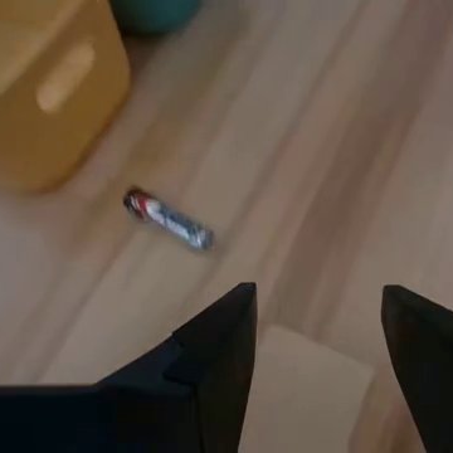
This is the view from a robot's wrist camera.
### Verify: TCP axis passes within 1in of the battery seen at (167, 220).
Nope.

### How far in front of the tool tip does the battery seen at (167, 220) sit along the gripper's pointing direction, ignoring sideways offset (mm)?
65mm.

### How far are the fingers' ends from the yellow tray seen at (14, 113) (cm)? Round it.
13cm.

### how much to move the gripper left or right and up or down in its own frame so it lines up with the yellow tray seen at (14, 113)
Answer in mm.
Left: 107mm, then up: 45mm.

